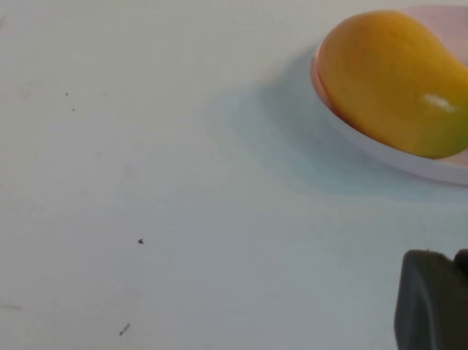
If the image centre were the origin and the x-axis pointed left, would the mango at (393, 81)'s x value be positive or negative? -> negative
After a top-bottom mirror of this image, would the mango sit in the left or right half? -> right
